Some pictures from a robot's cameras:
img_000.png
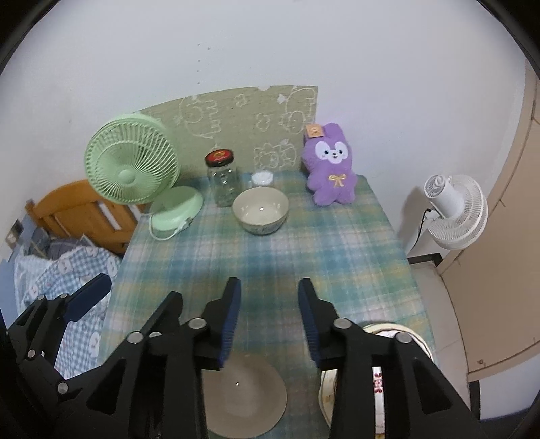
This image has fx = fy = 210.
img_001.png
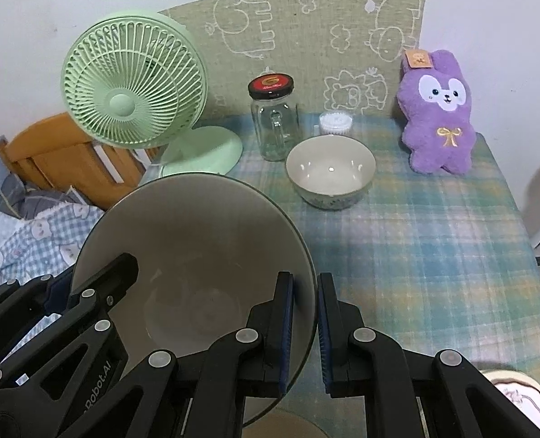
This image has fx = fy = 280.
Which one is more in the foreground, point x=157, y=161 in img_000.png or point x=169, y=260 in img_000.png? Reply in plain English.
Should be point x=157, y=161 in img_000.png.
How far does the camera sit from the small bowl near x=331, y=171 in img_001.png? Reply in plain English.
That's 40.5 cm.
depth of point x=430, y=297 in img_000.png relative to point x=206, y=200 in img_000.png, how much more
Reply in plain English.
By about 42.2 cm.
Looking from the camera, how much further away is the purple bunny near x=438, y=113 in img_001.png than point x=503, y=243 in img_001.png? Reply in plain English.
4.9 cm farther.
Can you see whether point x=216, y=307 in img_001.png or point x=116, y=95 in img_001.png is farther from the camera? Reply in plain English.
Point x=116, y=95 in img_001.png is the more distant one.
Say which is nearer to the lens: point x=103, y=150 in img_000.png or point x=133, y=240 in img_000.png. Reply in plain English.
Point x=103, y=150 in img_000.png is closest.
